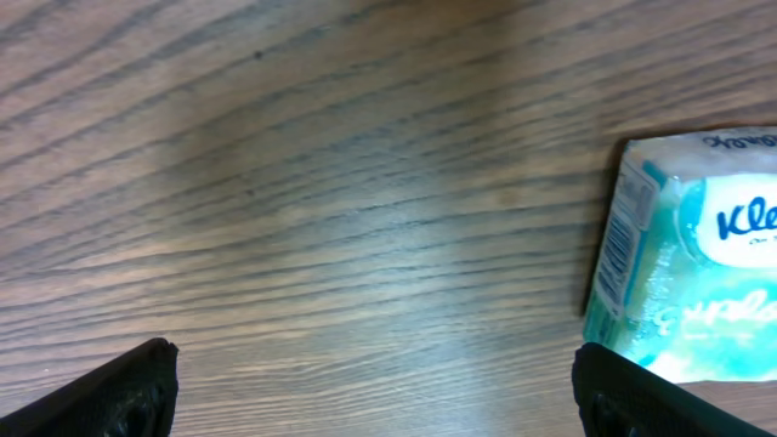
Rotating the image by a full turn, which half holds the white barcode label at (629, 213), right or left?
=> right
If a conveyor moved the teal plastic packet at (681, 315) sideways until it reached the gripper, would it carry the teal plastic packet at (681, 315) left or right in the camera image?
=> left
